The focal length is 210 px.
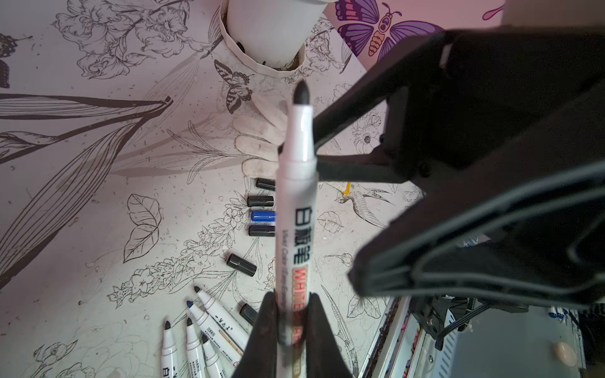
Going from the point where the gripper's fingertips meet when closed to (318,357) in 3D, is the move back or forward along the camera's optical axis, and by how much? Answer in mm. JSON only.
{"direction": "back", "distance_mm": 32}

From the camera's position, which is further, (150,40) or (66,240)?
(150,40)

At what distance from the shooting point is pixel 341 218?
0.351m

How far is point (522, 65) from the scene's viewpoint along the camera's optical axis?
69 mm

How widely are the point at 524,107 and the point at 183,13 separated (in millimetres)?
430

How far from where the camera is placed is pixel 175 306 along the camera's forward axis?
216 millimetres

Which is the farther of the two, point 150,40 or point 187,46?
point 187,46

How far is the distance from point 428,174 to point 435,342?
388 mm

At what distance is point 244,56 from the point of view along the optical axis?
345 mm

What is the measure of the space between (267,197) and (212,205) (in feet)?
0.232

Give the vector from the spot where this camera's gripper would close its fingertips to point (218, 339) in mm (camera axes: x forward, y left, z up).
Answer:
(121, 75, -97)

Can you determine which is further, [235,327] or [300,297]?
[235,327]

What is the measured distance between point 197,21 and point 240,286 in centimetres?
38.2

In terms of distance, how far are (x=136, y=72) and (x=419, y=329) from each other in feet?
1.810

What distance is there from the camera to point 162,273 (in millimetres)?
220

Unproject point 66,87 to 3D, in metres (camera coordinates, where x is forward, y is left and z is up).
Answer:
(0.231, 0.246, 0.100)

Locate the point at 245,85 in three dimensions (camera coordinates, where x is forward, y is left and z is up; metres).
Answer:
(0.346, 0.076, 0.152)

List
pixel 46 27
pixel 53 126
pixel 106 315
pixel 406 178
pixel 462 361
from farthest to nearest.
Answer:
pixel 462 361 → pixel 46 27 → pixel 53 126 → pixel 106 315 → pixel 406 178

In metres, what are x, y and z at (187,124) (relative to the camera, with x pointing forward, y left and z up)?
(0.281, 0.138, 0.075)

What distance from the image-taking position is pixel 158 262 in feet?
0.726

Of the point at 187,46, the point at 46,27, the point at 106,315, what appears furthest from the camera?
the point at 187,46

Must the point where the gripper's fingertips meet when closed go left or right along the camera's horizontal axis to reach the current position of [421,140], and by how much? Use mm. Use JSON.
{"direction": "right", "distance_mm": 67}

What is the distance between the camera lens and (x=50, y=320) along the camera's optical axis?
0.175 m

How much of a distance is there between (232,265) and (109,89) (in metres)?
0.243

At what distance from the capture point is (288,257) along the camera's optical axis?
71 mm

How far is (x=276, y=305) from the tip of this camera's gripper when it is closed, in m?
0.021

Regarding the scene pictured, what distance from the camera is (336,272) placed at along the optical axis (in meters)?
0.315
